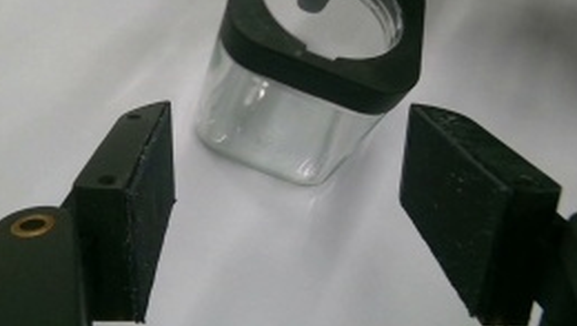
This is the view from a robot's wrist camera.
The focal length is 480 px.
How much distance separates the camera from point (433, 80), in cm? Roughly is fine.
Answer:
Around 30 cm.
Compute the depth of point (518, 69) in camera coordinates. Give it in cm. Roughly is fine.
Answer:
Its depth is about 33 cm.
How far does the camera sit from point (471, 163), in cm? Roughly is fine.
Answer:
Somewhere near 8 cm.
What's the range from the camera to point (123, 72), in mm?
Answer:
About 232 mm.
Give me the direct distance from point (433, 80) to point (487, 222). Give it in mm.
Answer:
Roughly 232 mm in a straight line.
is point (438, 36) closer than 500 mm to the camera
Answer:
Yes.
